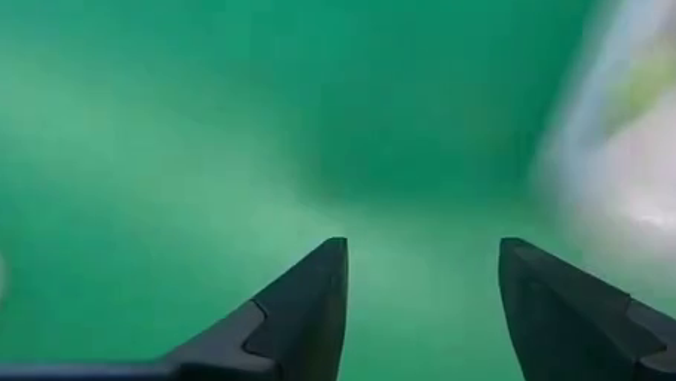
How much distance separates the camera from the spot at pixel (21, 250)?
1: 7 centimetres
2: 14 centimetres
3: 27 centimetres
3: 27 centimetres

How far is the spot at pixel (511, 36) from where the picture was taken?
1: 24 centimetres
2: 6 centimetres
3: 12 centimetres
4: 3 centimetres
1: 24 centimetres

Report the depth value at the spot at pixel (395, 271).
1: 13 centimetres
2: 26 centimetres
2: 26 centimetres

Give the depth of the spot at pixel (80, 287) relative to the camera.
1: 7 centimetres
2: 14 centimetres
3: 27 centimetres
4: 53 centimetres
3: 27 centimetres

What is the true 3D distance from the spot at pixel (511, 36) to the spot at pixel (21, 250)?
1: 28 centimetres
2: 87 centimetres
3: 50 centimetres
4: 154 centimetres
1: 28 centimetres

